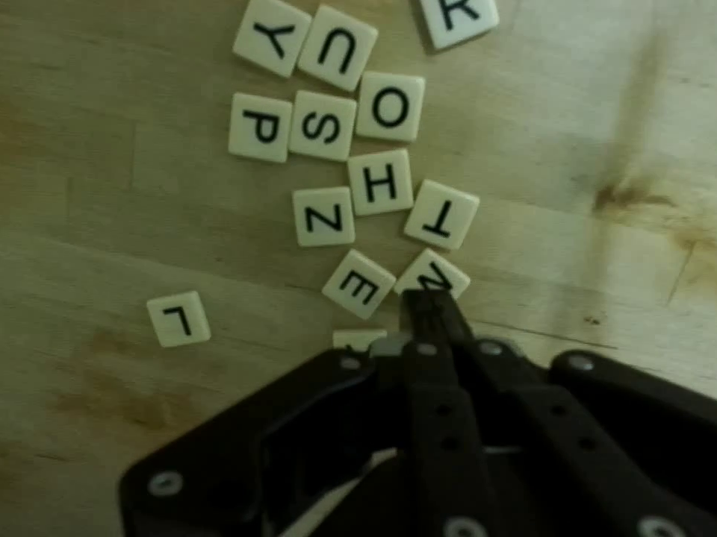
Distance of the spot at pixel 512,203 from camera < 300 mm? Yes or no? -> Yes.
Is the spot at pixel 19,309 less than 100 mm out from the lens? Yes or no? -> No.
Please report the distance between the lens and the spot at pixel 577,260. No need to be exact. -> The camera is 182 mm from the spot at pixel 577,260.
